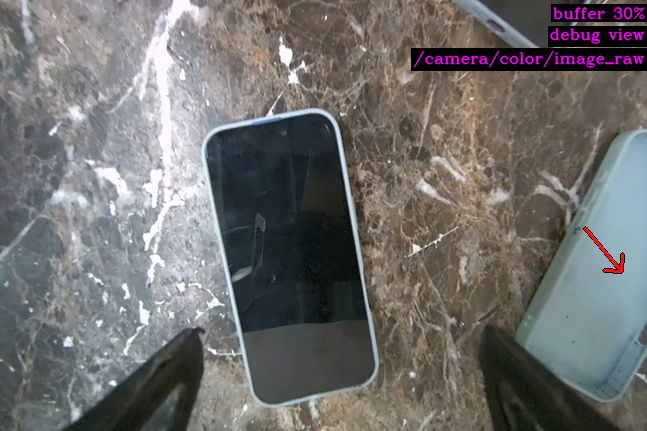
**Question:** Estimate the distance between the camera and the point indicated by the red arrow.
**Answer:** Close to 17.9 cm.

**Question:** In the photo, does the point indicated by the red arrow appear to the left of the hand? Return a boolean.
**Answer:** False

